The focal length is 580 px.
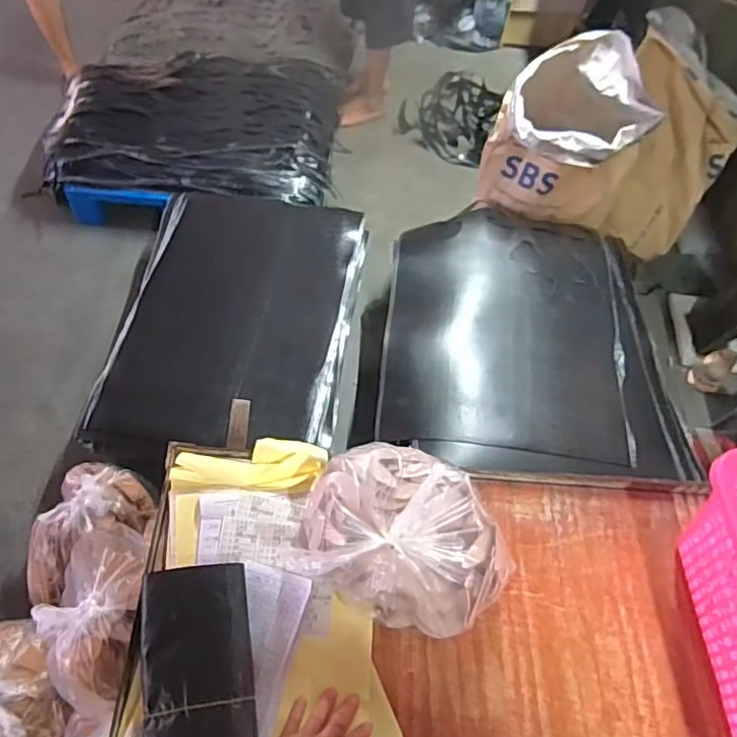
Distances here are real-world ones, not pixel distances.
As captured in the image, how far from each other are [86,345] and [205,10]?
1520mm

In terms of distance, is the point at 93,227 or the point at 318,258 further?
the point at 93,227

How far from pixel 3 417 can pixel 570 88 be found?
1837mm

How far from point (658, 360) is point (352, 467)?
1.163 m

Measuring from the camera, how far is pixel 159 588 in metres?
0.633

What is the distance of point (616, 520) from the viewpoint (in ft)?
2.684

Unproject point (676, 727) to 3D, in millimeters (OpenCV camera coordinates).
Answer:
(341, 404, 668)

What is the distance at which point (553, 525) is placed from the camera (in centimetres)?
80.1

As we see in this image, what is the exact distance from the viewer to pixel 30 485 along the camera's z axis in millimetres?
1441

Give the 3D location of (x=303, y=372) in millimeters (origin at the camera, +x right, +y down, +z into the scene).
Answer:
(-171, 12, 1488)

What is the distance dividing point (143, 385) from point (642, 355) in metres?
1.236

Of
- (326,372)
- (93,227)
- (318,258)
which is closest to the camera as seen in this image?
(326,372)

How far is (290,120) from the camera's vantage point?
2.073m

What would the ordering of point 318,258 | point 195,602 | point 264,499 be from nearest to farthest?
point 195,602, point 264,499, point 318,258

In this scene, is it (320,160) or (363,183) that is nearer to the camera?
(320,160)

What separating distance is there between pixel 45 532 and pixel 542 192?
1597 millimetres

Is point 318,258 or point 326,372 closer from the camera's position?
point 326,372

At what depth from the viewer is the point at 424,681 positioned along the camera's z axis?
657 millimetres

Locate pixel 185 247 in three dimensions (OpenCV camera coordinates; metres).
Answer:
(-0.537, -0.348, 1.681)

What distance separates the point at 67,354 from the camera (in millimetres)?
1710

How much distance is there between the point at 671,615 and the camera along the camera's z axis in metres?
0.743

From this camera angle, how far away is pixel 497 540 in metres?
0.684

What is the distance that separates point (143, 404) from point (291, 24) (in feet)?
5.964
